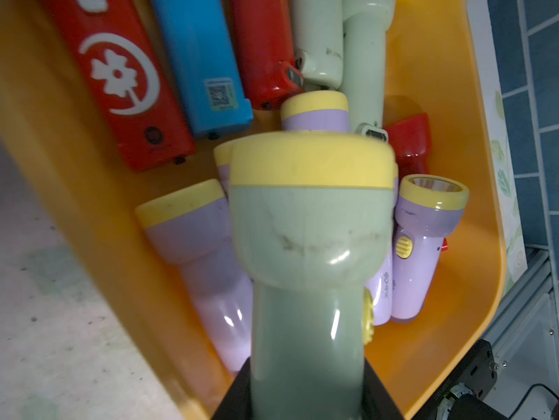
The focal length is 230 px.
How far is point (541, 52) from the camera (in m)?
0.305
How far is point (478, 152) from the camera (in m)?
0.183
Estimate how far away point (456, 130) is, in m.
0.188
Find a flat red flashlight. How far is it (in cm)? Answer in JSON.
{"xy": [122, 83], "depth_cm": 11.3}
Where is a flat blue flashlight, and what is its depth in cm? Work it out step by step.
Location: (202, 66)
Endpoints: (173, 71), (234, 54)
Apparent span = √((234 − 173)² + (71 − 54)²) = 63 px
Actual span ≈ 3.3 cm
Depth = focal length × actual span / apparent span = 230 × 3.3 / 63 = 12.0 cm
